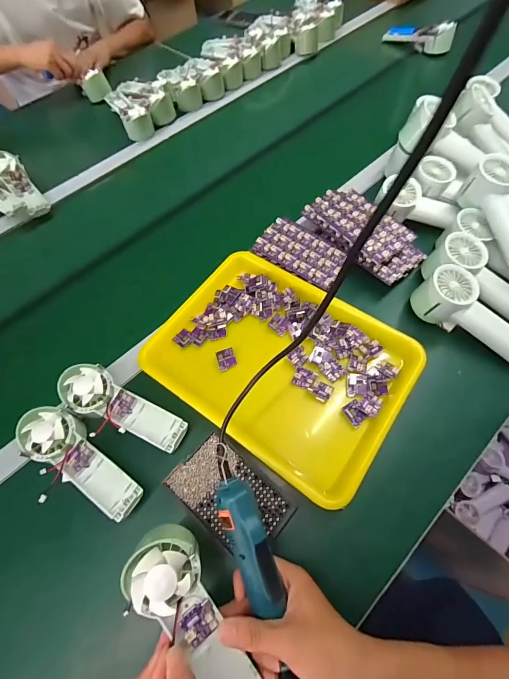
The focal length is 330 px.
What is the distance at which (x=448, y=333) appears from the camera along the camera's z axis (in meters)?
0.48

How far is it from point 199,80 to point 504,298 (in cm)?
78.9

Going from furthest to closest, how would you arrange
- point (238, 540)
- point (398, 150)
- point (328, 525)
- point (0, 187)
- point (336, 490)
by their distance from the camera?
point (0, 187), point (398, 150), point (328, 525), point (336, 490), point (238, 540)

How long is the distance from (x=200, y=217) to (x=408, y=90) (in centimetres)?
71.6

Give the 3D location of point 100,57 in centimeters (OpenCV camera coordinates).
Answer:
(-41.7, -76.1, 88.6)

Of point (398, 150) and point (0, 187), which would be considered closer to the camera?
point (398, 150)

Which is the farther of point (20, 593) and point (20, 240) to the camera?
point (20, 240)

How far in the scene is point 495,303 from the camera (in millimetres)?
475

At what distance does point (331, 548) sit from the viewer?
0.40 meters

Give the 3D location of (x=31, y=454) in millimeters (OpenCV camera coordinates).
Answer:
(-275, 142, 405)

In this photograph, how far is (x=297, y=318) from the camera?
1.608 ft

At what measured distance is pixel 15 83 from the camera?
3.081 ft

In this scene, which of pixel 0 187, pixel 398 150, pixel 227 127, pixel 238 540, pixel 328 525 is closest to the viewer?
pixel 238 540

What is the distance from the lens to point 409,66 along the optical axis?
84.0 centimetres

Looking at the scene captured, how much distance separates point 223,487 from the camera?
0.31 meters

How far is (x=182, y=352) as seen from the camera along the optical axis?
489 mm

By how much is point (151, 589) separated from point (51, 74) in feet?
3.36

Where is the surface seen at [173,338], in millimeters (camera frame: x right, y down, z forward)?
(-122, -2, 494)

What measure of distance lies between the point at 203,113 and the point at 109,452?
806 mm

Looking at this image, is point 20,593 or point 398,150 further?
point 398,150

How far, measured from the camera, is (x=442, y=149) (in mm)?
547

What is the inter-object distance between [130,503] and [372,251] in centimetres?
46.4

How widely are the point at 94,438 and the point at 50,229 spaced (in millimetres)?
497
